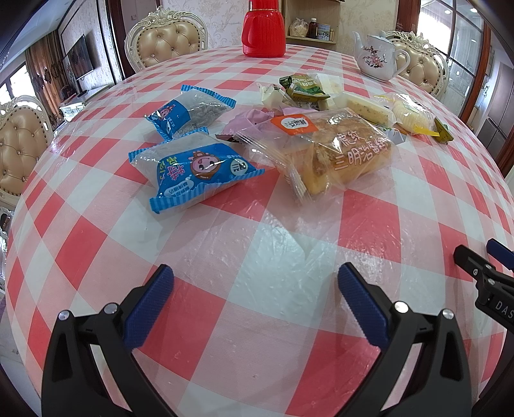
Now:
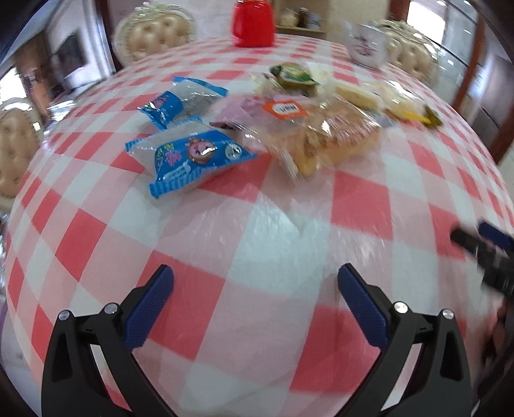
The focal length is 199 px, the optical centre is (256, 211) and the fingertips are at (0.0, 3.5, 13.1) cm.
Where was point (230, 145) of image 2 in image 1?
[235, 160]
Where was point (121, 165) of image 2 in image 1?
[124, 174]
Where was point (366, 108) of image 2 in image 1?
[377, 122]
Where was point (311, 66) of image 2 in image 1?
[321, 78]
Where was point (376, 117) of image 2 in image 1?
[387, 132]
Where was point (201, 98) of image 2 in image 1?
[208, 109]
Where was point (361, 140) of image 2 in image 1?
[372, 157]
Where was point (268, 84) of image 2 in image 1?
[277, 96]
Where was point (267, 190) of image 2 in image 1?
[273, 208]
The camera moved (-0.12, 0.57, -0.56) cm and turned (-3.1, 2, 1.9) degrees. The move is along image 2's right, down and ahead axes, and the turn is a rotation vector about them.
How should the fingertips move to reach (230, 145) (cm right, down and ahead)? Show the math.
In image 1: (235, 160)
Lens distortion: small
With the camera's turn undone = (235, 160) rotated by (3.1, -2, -1.9) degrees = (226, 149)
Disparity in x = 226 - 230 = -4 px, too small to triangulate
Estimated depth: about 13.8 cm
Right of the camera: about -1.9 cm
Down from the camera: about -4.8 cm
Offset = (right, down, depth) - fingertips = (-1.9, -4.8, 13.8) - (0.0, 3.5, 13.1) = (-1.9, -8.3, 0.7) cm
Would closing now pinch that exact spot? no
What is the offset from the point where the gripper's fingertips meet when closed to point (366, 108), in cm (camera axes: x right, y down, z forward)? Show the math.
In image 1: (377, 122)
Lens distortion: too large to triangulate
Estimated depth: about 17.8 cm
Right of the camera: about 12.6 cm
Down from the camera: about -11.8 cm
Offset = (right, down, depth) - fingertips = (12.6, -11.8, 17.8) - (0.0, 3.5, 13.1) = (12.6, -15.3, 4.7) cm
Would closing now pinch that exact spot? no
